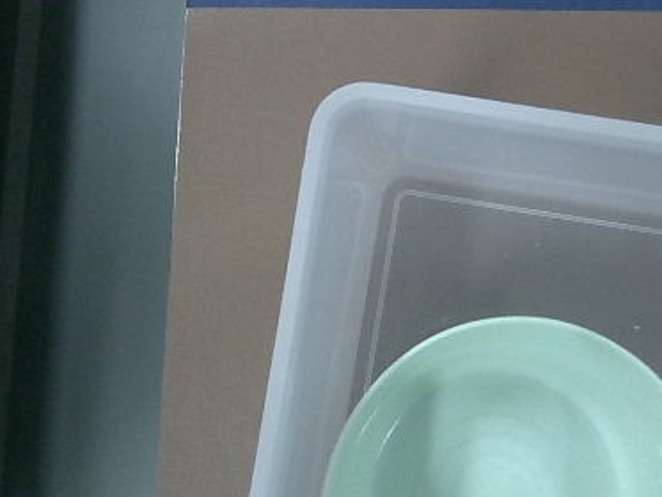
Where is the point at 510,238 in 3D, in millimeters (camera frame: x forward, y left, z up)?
(301, -66, 4)

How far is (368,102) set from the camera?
21.4cm

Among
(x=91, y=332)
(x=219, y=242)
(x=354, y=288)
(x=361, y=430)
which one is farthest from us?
(x=91, y=332)

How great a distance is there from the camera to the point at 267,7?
321mm

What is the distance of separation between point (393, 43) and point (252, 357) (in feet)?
0.430

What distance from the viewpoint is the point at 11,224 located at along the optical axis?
1.220 meters

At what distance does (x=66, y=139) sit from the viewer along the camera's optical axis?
1213 millimetres

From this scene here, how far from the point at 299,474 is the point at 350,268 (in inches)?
2.92

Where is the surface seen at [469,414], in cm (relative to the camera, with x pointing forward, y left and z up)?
(29.4, -4.9, -5.9)

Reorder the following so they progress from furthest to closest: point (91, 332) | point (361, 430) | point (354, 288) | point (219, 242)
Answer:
point (91, 332), point (219, 242), point (354, 288), point (361, 430)

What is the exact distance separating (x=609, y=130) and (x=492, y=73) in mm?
112

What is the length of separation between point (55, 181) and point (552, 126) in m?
1.106

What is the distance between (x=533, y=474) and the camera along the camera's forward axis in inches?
11.48

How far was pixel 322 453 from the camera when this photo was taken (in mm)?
294

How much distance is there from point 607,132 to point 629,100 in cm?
10.9

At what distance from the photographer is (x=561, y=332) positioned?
10.14 inches

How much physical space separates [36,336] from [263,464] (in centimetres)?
107.4

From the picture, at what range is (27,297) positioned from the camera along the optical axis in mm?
1212

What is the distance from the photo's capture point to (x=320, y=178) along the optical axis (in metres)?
0.216

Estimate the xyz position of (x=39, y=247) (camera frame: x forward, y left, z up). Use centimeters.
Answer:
(121.2, 41.6, 0.2)

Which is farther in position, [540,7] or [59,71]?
[59,71]

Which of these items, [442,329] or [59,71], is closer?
[442,329]

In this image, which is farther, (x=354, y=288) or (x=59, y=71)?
(x=59, y=71)
